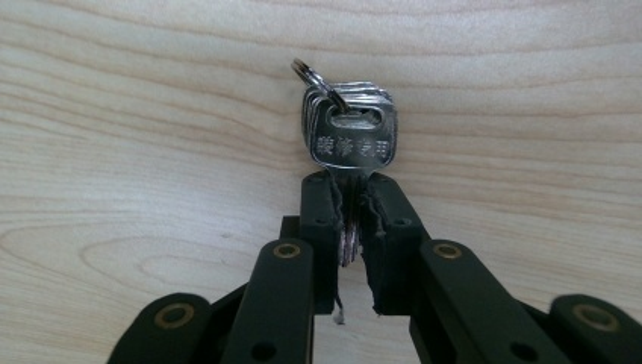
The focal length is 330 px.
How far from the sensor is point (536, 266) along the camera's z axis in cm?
11.3

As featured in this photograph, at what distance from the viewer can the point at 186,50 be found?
9.4 cm

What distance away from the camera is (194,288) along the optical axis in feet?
0.395

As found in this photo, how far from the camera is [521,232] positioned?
0.357 ft

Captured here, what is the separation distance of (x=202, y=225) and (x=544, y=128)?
0.369 feet

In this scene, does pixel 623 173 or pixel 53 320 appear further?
pixel 53 320

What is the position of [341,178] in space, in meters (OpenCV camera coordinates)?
(0.005, -0.001, 0.085)

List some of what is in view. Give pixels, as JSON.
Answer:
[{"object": "small ring", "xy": [312, 75]}]

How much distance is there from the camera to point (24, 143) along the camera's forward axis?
0.344 ft

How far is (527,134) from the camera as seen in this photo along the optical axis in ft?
0.323

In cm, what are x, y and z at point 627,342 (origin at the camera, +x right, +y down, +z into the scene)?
(4.7, 2.4, 5.0)

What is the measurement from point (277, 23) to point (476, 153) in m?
0.070

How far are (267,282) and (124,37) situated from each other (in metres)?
0.082

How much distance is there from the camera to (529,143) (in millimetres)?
99

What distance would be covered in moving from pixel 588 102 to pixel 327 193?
0.082 m

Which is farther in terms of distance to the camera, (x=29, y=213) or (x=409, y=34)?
(x=29, y=213)

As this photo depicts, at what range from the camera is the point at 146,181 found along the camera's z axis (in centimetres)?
10.7
